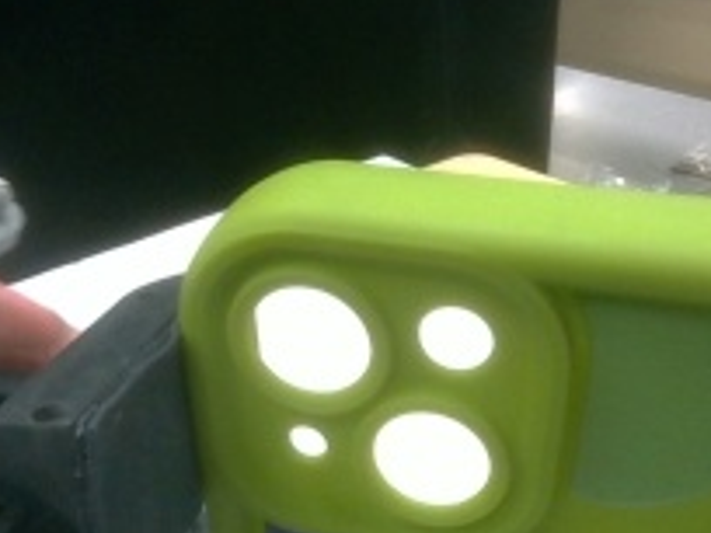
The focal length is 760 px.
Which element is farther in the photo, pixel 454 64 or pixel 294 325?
pixel 454 64

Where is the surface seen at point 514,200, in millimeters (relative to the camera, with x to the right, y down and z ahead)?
(17, -7, 77)

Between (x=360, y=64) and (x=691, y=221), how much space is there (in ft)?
4.56

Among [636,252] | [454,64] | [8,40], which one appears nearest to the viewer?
[636,252]

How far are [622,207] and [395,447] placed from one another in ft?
0.12

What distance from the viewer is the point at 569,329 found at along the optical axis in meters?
0.07

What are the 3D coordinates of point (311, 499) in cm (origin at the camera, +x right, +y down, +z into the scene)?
(-0.5, 2.7, 8.8)

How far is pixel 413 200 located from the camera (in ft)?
0.26

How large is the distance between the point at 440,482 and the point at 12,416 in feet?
0.14

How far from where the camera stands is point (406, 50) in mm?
1491

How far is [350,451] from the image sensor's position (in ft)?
0.28

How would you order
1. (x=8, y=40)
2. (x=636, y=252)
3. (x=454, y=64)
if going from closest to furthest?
(x=636, y=252)
(x=8, y=40)
(x=454, y=64)

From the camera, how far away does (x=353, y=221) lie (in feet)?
0.25

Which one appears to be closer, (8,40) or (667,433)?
(667,433)

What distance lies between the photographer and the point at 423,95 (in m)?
1.56

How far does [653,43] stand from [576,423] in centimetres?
186.7

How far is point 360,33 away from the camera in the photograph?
54.90 inches

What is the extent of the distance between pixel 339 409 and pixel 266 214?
2.3 cm

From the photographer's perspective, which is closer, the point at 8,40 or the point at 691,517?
the point at 691,517

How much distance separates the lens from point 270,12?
1.24 meters

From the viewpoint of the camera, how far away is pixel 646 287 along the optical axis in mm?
69

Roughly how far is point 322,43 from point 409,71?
0.25 m

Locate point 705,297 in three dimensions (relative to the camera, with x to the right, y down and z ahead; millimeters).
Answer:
(33, 3, 68)
